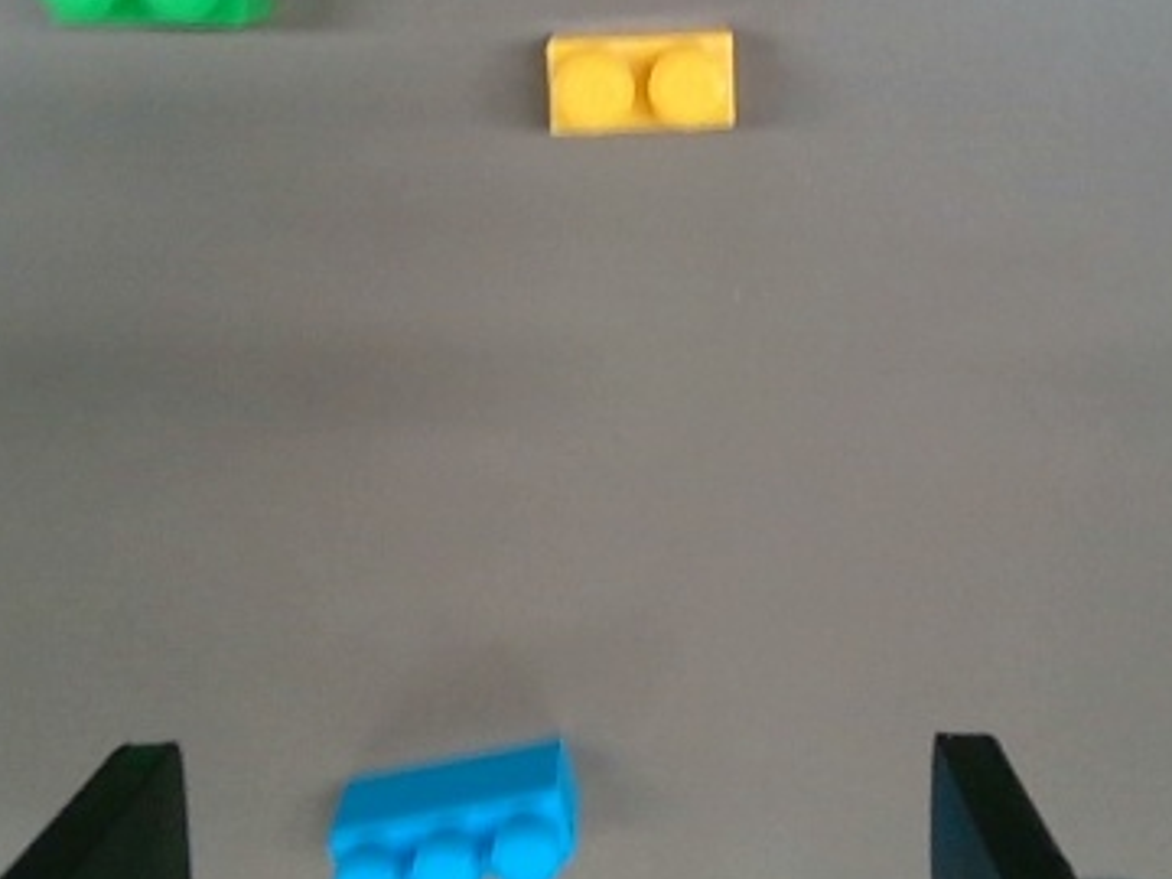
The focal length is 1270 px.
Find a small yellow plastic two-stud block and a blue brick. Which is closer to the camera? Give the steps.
Small yellow plastic two-stud block: at (623, 83), depth ~ 41.4 cm
Blue brick: at (421, 831), depth ~ 50.1 cm
Comparison: 41.4 < 50.1
Closer to the camera: small yellow plastic two-stud block
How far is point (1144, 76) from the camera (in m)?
0.465
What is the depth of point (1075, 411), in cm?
50.1
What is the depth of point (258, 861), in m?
0.548
